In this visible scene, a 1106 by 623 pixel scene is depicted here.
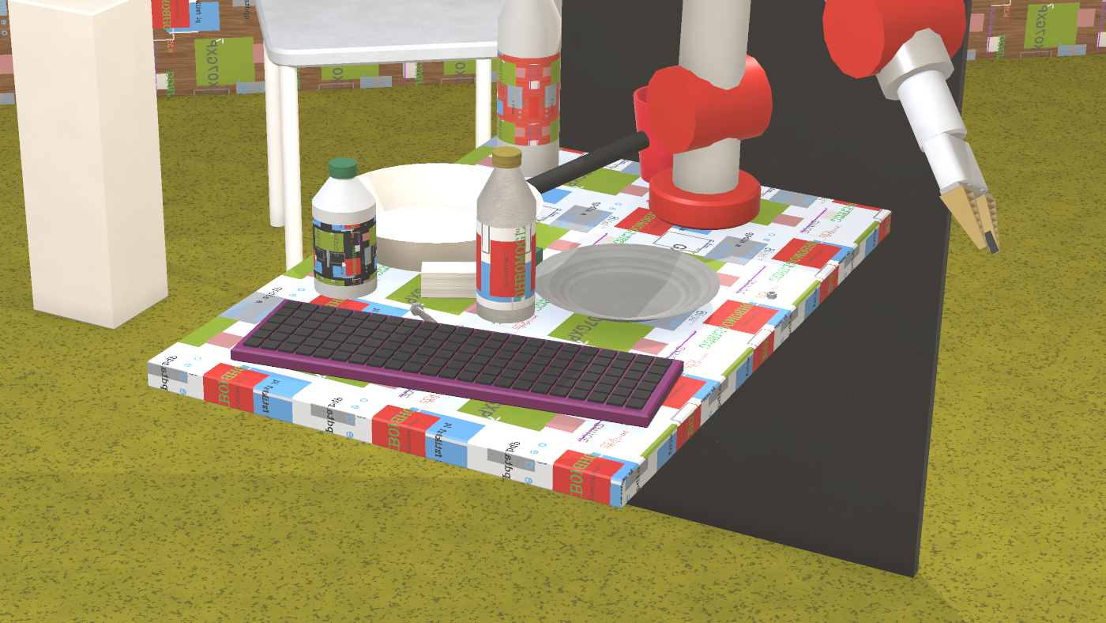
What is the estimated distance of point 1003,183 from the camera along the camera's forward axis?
14.639 ft

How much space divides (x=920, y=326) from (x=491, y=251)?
812 mm

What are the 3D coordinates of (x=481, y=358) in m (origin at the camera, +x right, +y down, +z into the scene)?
(-0.071, 0.047, 2.283)

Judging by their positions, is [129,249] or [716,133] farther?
[129,249]

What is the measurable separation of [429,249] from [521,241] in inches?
6.17

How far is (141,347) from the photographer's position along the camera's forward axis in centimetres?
373.3

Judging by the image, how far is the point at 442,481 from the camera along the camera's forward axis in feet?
10.967

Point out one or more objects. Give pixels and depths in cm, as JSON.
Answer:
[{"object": "bottle", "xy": [505, 242], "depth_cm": 236.1}, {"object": "block", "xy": [449, 280], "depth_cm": 244.4}]

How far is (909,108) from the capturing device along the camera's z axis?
231.8 cm

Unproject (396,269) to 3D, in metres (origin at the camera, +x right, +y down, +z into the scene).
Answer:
(-0.171, -0.046, 2.523)

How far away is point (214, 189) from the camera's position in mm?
4367

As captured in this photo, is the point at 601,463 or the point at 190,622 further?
the point at 190,622

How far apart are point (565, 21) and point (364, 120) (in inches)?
68.16

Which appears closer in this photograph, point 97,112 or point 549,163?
point 549,163

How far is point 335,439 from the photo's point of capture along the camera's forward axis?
3.455m

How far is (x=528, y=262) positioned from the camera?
7.815ft

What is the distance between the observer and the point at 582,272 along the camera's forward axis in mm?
2503

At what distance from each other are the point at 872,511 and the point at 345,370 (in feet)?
3.523
